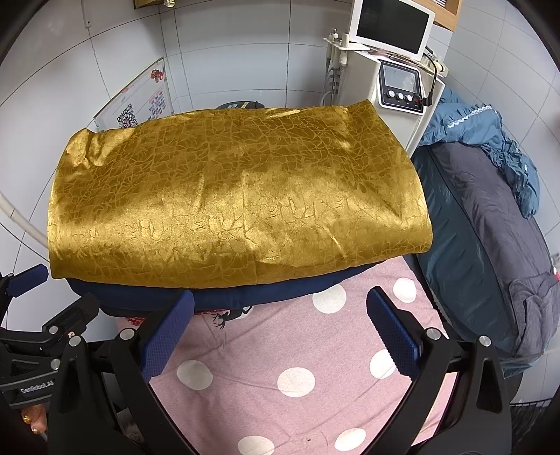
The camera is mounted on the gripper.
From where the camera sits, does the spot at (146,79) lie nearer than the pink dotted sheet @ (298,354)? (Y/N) N
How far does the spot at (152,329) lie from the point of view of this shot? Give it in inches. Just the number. 2.6
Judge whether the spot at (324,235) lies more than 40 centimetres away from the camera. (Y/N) N
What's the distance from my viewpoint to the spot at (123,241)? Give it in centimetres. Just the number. 17.3
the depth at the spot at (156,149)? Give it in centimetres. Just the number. 22.4
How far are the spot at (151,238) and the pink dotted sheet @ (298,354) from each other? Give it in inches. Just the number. 13.3
